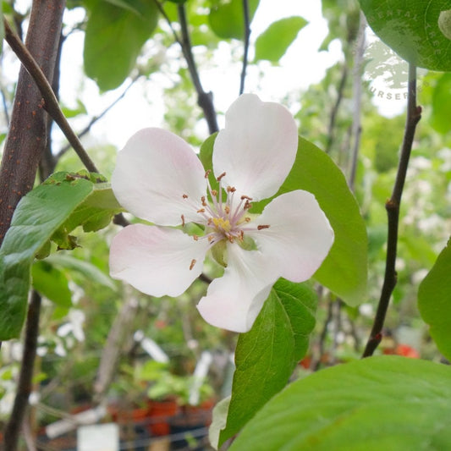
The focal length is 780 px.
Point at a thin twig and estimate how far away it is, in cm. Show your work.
Location: (395, 214)
Endpoints: (367, 356), (415, 69)
Apparent span = √((415 − 367)² + (356 − 69)²) = 291 px
Real span ≈ 7.9 cm
Distance from the camera = focal length × real span / apparent span = 780 × 7.9 / 291 = 21.2 cm
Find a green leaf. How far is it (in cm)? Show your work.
Location: (334, 207)
Endpoints: (214, 134), (365, 295)
Apparent span = √((365 − 214)² + (295 − 134)²) = 221 px
Real span ≈ 5.6 cm
Distance from the camera = focal length × real span / apparent span = 780 × 5.6 / 221 = 19.8 cm
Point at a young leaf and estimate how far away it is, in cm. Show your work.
Location: (270, 351)
Endpoints: (222, 442), (304, 283)
Apparent span = √((304 − 222)² + (442 − 283)²) = 179 px
Real span ≈ 4.4 cm
Distance from the camera = focal length × real span / apparent span = 780 × 4.4 / 179 = 19.2 cm
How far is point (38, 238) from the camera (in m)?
0.16
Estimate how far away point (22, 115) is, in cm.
18.5
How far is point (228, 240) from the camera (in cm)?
20.0
